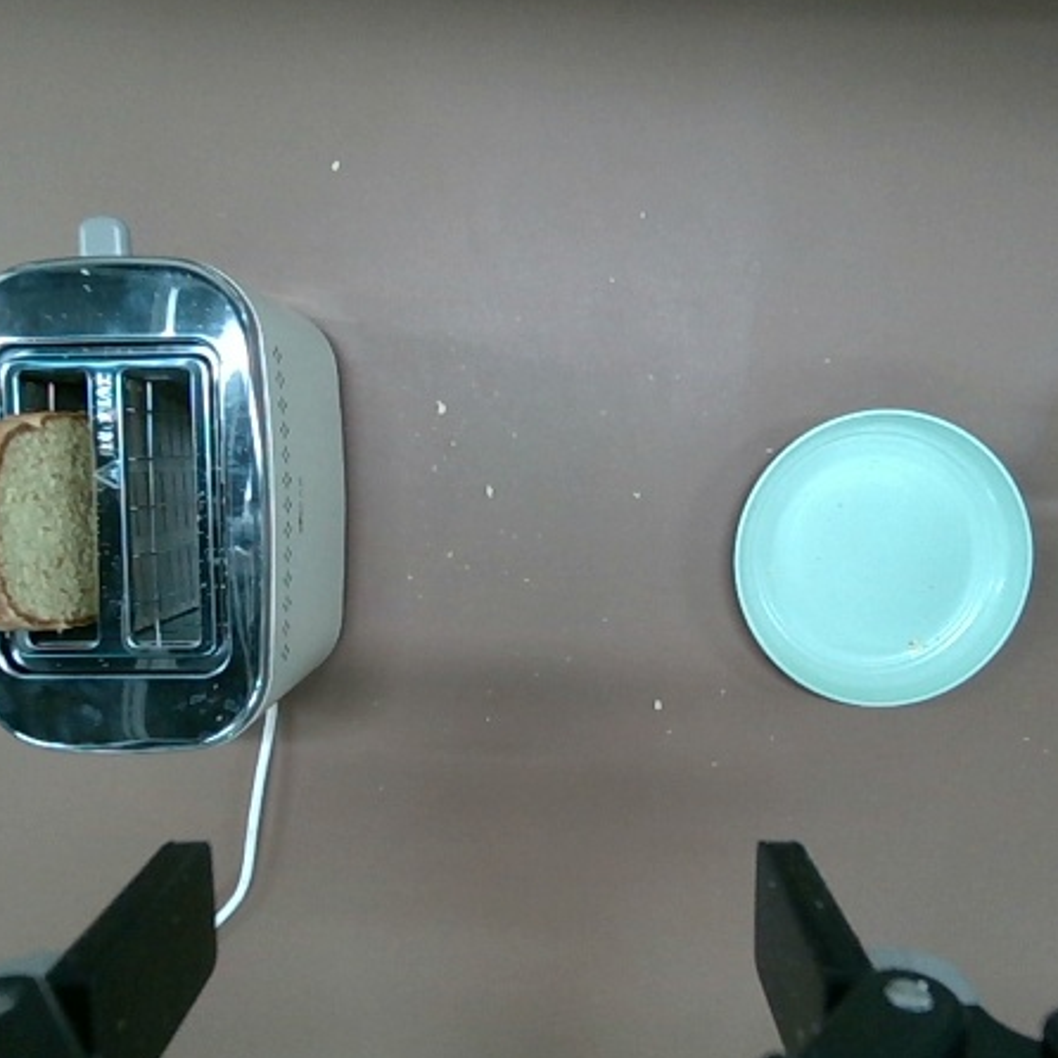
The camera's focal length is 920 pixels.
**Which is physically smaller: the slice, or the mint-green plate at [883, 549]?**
the slice

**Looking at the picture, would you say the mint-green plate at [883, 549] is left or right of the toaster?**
right

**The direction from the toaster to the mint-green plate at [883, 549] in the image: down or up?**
down

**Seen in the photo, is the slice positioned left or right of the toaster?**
left

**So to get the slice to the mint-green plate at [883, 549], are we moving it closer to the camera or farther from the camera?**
farther

